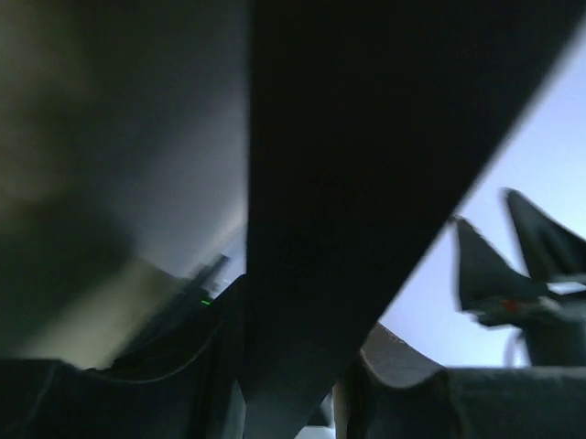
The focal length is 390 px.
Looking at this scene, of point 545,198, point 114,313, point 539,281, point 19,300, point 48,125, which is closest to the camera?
point 48,125

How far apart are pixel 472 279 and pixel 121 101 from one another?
1.091ft

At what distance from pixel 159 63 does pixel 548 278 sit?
0.294 metres

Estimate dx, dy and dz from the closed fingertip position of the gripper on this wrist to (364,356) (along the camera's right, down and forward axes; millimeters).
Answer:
(14, 2, -69)

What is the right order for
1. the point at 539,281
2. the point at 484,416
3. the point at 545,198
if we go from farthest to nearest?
the point at 545,198 → the point at 539,281 → the point at 484,416

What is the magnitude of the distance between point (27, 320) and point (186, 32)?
0.075m

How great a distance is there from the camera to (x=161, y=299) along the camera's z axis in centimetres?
23.0

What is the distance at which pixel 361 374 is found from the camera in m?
0.076

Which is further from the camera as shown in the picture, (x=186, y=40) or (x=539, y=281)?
(x=539, y=281)

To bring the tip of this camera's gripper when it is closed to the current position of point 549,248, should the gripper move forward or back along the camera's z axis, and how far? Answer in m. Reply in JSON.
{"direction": "forward", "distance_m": 0.132}

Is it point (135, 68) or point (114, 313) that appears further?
point (114, 313)

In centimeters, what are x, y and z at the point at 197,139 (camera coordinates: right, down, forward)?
(-3.0, -2.5, 12.7)

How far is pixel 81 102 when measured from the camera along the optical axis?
67mm

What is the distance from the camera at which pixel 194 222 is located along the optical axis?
19.2cm

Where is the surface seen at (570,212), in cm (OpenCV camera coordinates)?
(42.2, -1.0, 57.0)

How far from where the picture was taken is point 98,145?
0.260ft

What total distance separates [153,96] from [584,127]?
2.119ft

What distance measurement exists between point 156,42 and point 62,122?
0.90 inches

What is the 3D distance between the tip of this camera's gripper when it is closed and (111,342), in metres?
0.091

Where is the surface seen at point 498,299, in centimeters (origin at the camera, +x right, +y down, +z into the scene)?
(17.7, 6.9, 32.7)

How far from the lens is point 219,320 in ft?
0.332

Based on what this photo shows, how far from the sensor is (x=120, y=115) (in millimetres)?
80

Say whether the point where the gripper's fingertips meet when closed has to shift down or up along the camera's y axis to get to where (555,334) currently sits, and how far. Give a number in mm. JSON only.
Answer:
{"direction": "down", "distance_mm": 63}

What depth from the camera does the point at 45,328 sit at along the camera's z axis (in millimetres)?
107

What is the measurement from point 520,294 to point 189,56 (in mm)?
336

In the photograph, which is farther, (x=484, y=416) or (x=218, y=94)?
(x=218, y=94)

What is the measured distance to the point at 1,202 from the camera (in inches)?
2.48
